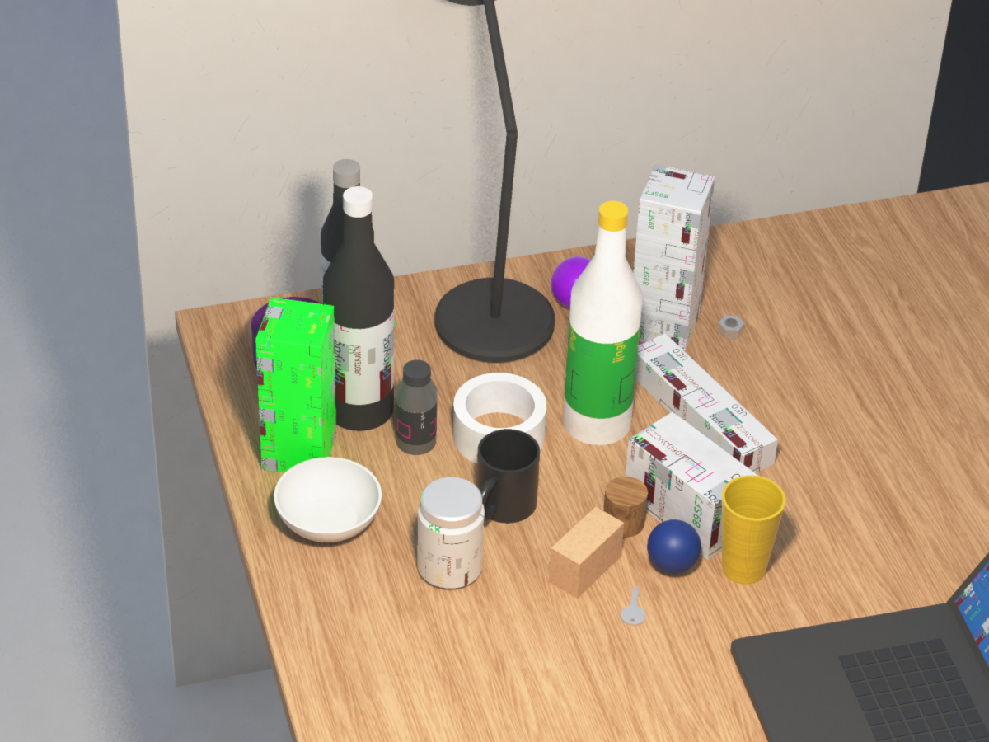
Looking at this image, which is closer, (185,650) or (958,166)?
(185,650)

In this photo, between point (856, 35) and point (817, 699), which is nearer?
point (817, 699)

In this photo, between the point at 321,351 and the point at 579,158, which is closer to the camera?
the point at 321,351

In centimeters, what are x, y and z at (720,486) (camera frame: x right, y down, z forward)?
(23.5, 11.9, 260.9)

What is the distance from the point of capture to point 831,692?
2501 mm

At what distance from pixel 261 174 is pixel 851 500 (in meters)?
0.86

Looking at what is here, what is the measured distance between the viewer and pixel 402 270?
3.26 metres

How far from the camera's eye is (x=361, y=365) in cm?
270.9

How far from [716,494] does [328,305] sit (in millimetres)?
451

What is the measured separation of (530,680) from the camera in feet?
8.26

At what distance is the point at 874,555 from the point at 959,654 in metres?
0.16

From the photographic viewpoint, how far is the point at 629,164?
10.664 feet

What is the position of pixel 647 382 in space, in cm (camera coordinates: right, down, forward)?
(17.2, 1.3, 282.8)

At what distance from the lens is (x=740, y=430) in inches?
107.73

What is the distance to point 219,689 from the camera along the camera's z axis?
3681 mm

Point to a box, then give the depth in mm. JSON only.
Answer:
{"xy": [683, 476], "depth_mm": 2617}

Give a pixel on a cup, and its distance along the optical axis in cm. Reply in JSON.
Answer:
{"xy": [749, 526], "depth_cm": 255.1}

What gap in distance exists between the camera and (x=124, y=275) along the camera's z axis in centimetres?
436.1

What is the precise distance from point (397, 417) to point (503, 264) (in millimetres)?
224
